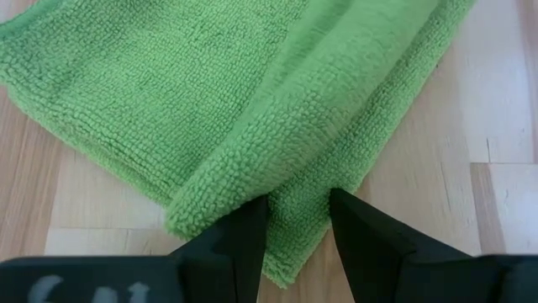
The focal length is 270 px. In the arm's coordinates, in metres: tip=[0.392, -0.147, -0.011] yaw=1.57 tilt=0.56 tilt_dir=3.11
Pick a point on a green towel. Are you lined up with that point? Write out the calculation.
Green towel: at (293, 182)
Where the gripper would land: (296, 201)
Gap right in the picture ~ -0.001 m
Gap up in the picture ~ 0.008 m
Picture right, in the arm's axes = (cos(yaw), sin(yaw)) = (cos(1.57), sin(1.57)) = (0.001, 1.000)
Picture up, in the arm's axes = (-sin(yaw), cos(yaw)) = (-1.000, 0.001)
Move = gap right * picture right + gap up * picture up = -0.001 * (0.001, 1.000) + 0.008 * (-1.000, 0.001) = (-0.008, -0.001) m
New position = tip + move = (0.392, -0.147) + (-0.008, -0.001) = (0.384, -0.148) m
Distance to move = sqrt((-0.008)**2 + (-0.001)**2) = 0.008 m
Lined up (within 0.02 m)? 0.008 < 0.02, so yes
